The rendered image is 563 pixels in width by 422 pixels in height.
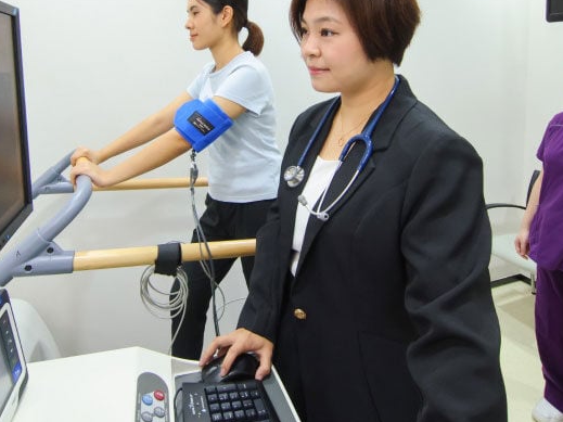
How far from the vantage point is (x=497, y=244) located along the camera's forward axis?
123 inches

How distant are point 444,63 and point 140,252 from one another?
2341 mm

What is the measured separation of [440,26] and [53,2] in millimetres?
1926

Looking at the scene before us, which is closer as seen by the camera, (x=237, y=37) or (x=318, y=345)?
(x=318, y=345)

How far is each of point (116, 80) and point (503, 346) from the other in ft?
7.50

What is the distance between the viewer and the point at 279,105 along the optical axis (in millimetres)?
2895

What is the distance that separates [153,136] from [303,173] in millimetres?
1293

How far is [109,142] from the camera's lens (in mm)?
2605

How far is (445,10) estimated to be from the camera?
313 centimetres

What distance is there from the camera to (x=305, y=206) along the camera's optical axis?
109 cm

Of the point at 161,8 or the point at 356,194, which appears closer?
the point at 356,194

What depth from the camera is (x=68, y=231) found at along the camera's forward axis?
8.70ft

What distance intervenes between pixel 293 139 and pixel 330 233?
1.02 feet

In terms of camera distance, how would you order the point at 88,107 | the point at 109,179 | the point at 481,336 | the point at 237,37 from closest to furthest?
the point at 481,336, the point at 109,179, the point at 237,37, the point at 88,107

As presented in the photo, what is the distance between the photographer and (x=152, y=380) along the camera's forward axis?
3.18 ft

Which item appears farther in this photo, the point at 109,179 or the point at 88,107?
the point at 88,107

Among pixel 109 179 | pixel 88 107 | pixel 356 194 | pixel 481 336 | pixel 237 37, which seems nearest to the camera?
pixel 481 336

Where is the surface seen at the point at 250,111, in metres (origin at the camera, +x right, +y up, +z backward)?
(-0.10, 0.34, -2.00)

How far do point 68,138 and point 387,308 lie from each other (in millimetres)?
1945

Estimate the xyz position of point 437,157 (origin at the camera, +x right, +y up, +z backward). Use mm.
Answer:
(243, 83, -886)

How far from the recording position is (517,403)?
8.09 ft

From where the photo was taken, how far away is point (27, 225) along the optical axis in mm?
2583

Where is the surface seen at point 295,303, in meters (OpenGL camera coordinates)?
(0.03, -0.18, -1.12)
